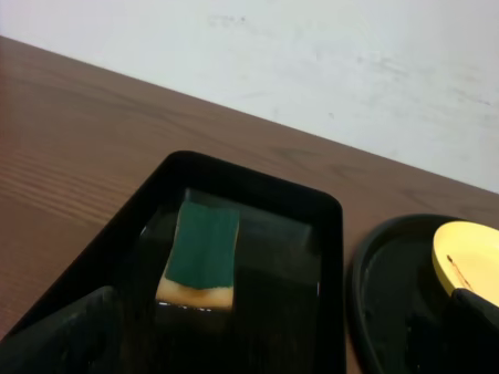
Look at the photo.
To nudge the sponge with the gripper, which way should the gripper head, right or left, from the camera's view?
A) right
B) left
B)
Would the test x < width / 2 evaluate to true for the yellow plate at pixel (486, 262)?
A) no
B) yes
A)
